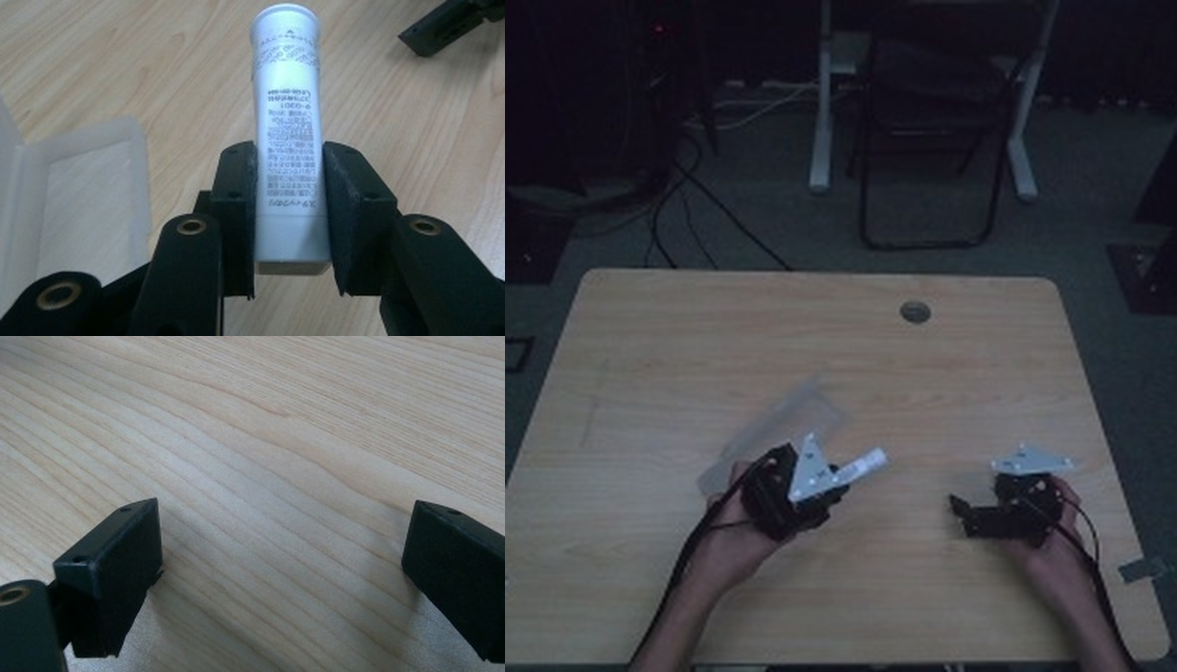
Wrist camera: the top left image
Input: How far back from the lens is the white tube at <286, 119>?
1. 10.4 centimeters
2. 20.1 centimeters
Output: 1
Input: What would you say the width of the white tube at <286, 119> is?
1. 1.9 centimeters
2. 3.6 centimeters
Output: 1
